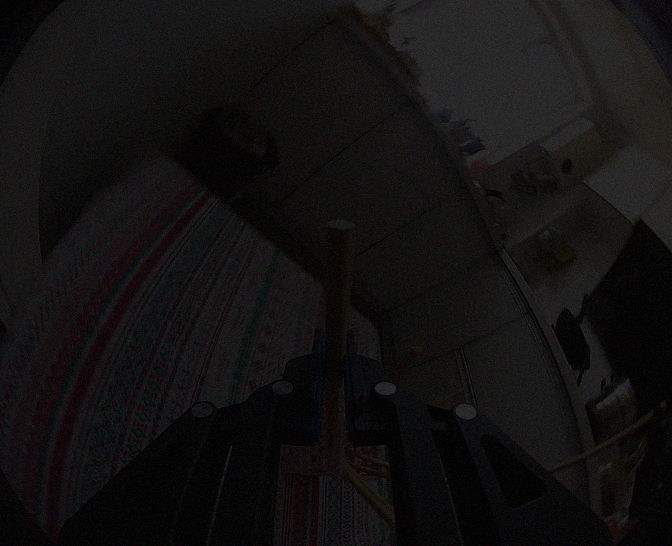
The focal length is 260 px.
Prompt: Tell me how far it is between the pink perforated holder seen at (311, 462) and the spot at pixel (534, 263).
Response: 178.3 cm

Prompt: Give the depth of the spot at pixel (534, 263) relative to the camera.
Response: 136.3 cm

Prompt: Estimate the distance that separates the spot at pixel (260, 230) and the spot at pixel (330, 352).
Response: 96.5 cm

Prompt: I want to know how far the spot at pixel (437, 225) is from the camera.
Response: 103.0 cm

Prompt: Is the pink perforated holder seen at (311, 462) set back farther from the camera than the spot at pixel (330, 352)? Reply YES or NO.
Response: YES

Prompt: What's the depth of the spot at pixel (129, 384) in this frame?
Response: 17.8 cm

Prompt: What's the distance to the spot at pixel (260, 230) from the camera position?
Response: 98.8 cm

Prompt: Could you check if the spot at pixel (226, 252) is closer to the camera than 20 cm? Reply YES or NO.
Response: NO

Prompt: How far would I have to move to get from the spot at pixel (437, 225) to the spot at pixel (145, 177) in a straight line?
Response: 103.2 cm

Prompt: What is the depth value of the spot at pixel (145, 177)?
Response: 28.6 cm

